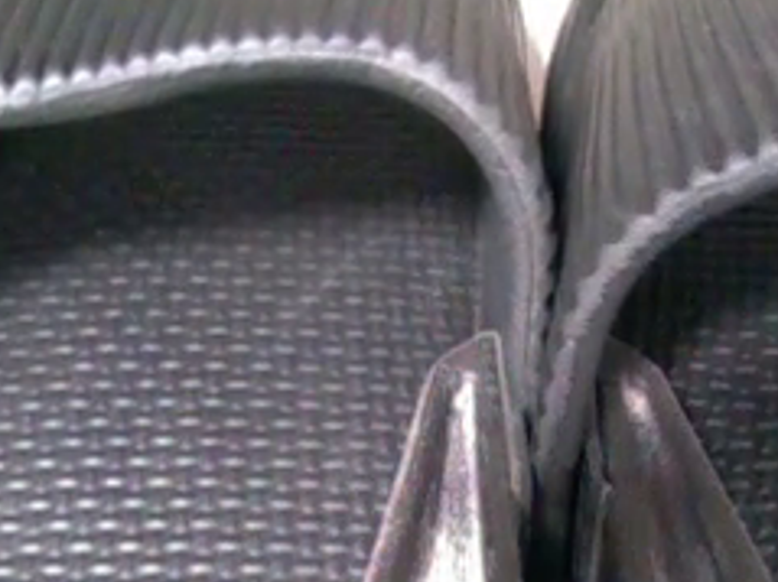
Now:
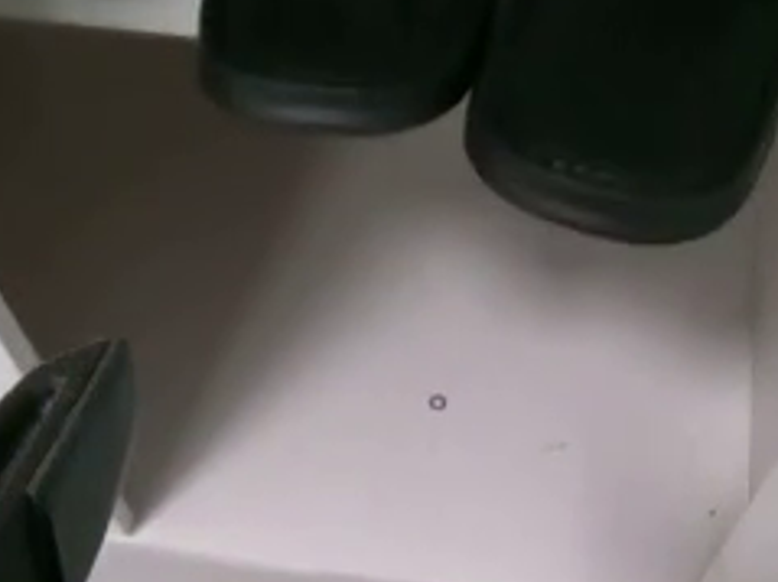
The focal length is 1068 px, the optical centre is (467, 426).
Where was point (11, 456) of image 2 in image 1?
on the gripper
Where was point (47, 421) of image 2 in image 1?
on the gripper
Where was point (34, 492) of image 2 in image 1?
on the gripper
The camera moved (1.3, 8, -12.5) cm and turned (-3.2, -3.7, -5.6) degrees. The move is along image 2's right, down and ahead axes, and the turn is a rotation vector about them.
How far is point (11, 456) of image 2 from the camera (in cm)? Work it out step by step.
In image 1: it moves with the camera, so can't triangulate
Depth by eye ≈ 9.9 cm
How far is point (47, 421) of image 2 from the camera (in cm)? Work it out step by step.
In image 1: it moves with the camera, so can't triangulate
Depth by eye ≈ 10.4 cm
